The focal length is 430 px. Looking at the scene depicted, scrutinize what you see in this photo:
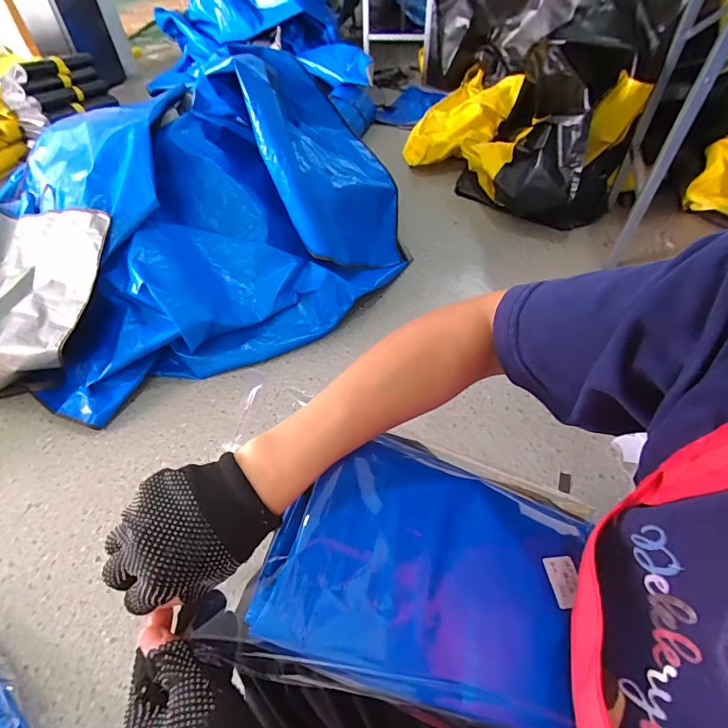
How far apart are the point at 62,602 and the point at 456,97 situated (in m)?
2.476

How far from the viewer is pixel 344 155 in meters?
1.453

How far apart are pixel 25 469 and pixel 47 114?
1.859 meters

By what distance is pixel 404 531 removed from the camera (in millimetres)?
342

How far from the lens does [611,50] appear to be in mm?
1322

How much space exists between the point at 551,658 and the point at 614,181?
169.9cm

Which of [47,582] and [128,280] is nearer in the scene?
[47,582]

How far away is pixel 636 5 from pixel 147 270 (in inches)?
62.10

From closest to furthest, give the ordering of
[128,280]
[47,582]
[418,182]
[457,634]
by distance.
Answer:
[457,634] < [47,582] < [128,280] < [418,182]

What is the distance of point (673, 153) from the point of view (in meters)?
1.242

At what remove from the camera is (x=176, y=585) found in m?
0.250

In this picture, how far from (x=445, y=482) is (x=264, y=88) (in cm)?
112.9

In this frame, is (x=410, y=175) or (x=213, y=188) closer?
(x=213, y=188)

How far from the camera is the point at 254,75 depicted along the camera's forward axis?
3.582 feet

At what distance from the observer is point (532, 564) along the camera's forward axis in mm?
365

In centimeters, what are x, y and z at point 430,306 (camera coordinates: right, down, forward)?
(20.3, -17.2, 135.7)

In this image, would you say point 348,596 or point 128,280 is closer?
point 348,596

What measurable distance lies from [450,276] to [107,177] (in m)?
1.017

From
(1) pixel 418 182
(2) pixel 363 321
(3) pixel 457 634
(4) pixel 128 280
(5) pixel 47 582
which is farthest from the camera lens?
(1) pixel 418 182

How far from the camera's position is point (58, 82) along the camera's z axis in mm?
2080

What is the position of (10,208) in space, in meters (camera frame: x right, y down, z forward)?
(-1.212, -0.530, 1.457)

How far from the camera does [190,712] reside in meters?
0.226

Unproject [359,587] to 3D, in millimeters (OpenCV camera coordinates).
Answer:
(-4, 161, 304)
